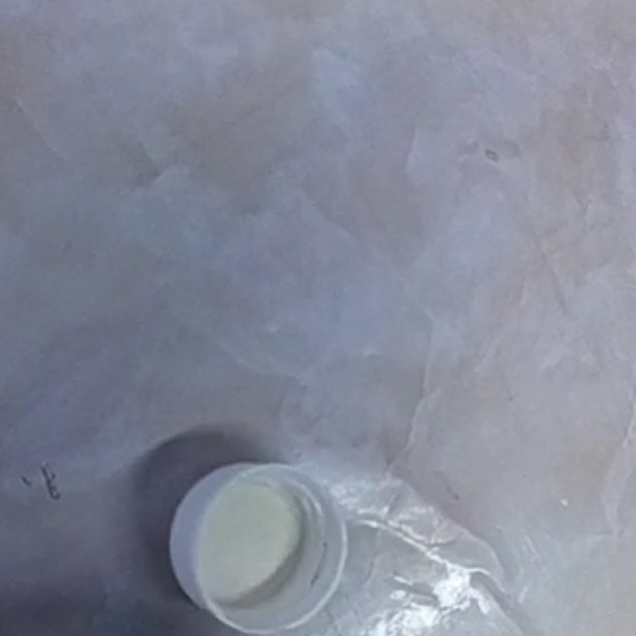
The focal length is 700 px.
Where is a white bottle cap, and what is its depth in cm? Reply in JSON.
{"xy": [254, 534], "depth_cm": 11.4}
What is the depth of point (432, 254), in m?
0.13
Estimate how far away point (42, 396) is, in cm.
10.5
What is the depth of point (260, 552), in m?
0.11
